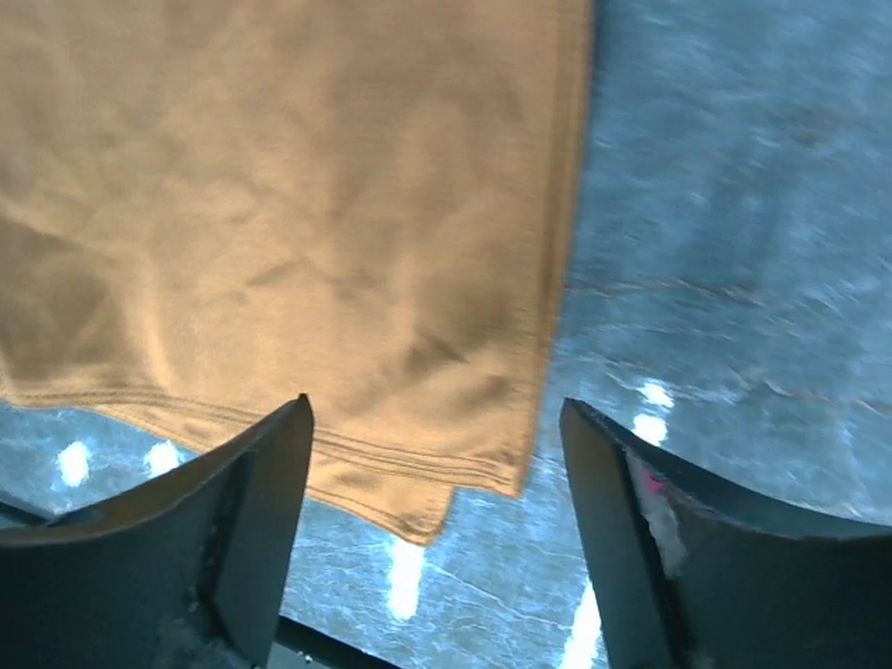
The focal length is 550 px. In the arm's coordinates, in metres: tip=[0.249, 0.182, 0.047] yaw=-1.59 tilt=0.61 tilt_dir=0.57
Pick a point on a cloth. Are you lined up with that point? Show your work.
Cloth: pixel (271, 201)
Spot straight below the gripper: (476, 361)
Gap right in the picture ≈ -0.073 m
Gap up in the picture ≈ 0.049 m
Picture right, in the arm's axes = (cos(yaw), sin(yaw)) = (cos(-1.59), sin(-1.59)) = (-0.019, -1.000)
Picture up, in the arm's axes = (-sin(yaw), cos(yaw)) = (1.000, -0.019)
Move = gap right × picture right + gap up × picture up = -0.073 × (-0.019, -1.000) + 0.049 × (1.000, -0.019) = (0.050, 0.072) m
Target = tip + move = (0.249, 0.182) + (0.050, 0.072) = (0.299, 0.254) m
Distance to move = √(0.050² + 0.072²) = 0.088 m
Lined up (within 0.02 m)? 0.088 ≥ 0.02, so no
